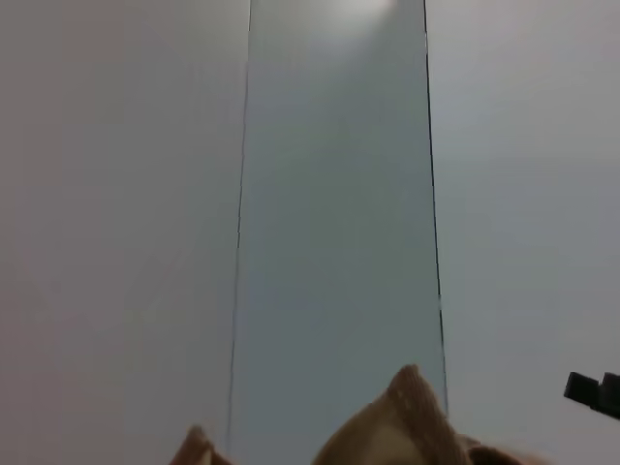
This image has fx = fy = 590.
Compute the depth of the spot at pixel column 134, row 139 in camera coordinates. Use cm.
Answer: 60.1
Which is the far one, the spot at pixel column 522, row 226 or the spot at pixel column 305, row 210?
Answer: spot at pixel column 522, row 226
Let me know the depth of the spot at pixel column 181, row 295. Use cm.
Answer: 61.0
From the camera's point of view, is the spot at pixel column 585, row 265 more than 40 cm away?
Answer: yes
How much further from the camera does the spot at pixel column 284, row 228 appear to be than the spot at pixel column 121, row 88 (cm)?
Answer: 14.7
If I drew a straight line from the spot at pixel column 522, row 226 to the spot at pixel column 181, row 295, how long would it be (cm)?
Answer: 58.5
